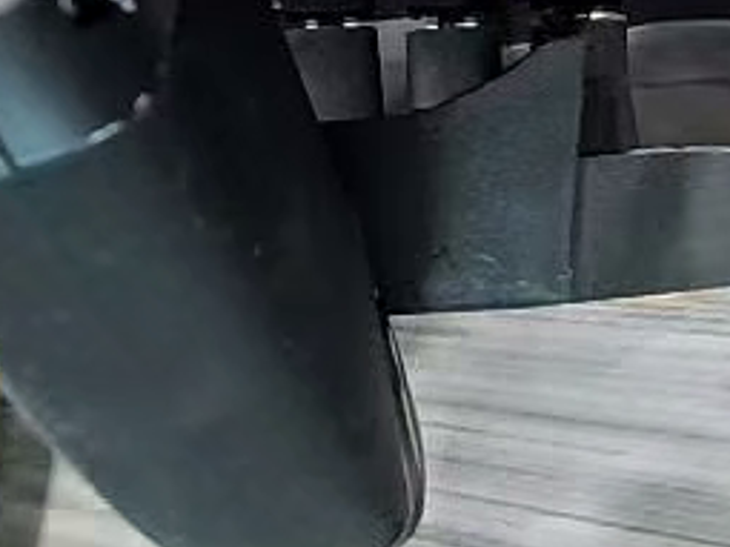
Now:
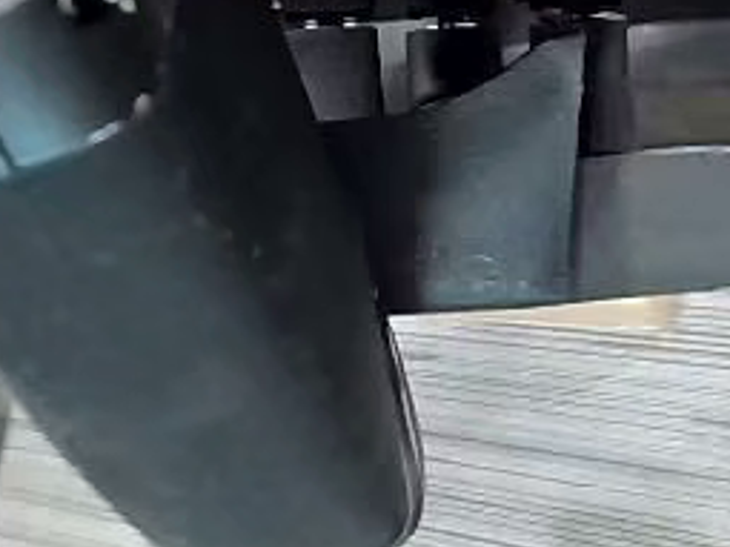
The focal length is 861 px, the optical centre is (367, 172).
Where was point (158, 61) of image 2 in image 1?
on the gripper
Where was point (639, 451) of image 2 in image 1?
[669, 418]
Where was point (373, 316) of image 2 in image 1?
on the gripper
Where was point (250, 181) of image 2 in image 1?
on the gripper
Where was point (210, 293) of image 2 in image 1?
on the gripper
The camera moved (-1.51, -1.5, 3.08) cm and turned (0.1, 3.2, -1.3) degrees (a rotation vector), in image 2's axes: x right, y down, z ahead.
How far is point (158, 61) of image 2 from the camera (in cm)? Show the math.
In image 1: it moves with the camera, so can't triangulate
Depth ~ 5.2 cm
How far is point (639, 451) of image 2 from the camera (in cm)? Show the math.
In image 1: (669, 418)
Lens distortion: small
With the camera's turn undone = (669, 418) rotated by (-0.1, -3.2, 1.3) degrees = (611, 421)
Disparity in y = 421 - 451 = -30 px
Pixels from centre = 421 - 172 = 249 px
Depth = (focal length * move down - pixels from centre * move ahead) / disparity = (861 * (-1.5) - 249 * 3.08) / (-30) = (-1291.5 - 766.92) / (-30) = -2058.42 / (-30) = 68.6 cm
